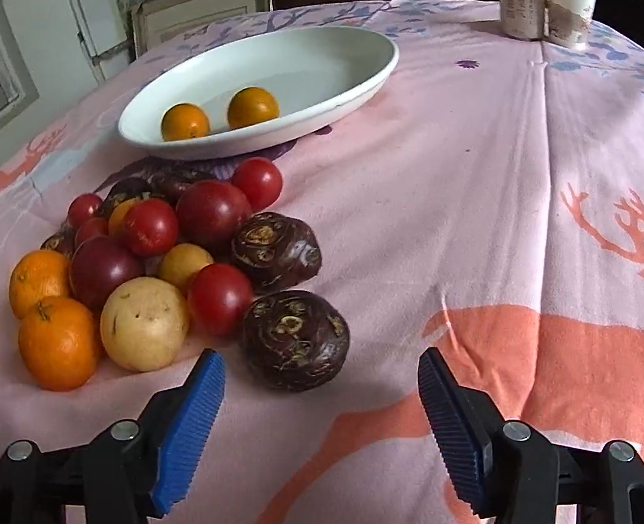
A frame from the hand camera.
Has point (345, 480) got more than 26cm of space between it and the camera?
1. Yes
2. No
2. No

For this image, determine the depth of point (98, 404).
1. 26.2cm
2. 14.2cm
2. 14.2cm

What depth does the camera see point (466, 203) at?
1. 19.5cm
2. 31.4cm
1. 19.5cm

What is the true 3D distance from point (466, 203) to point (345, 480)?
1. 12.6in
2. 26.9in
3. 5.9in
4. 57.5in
3. 5.9in

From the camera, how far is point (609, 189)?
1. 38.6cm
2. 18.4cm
2. 18.4cm

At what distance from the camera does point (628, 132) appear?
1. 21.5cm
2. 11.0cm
1. 21.5cm

